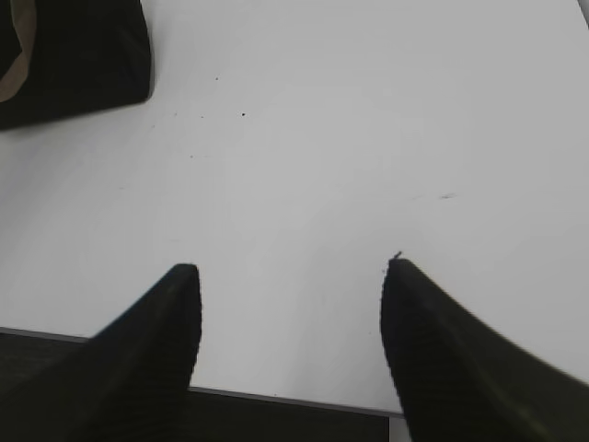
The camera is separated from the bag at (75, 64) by 44 cm.
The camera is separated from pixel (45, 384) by 7 cm.
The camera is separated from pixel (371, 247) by 39 cm.
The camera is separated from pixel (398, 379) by 11 cm.
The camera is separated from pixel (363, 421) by 33 cm.
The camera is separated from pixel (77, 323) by 37 cm.
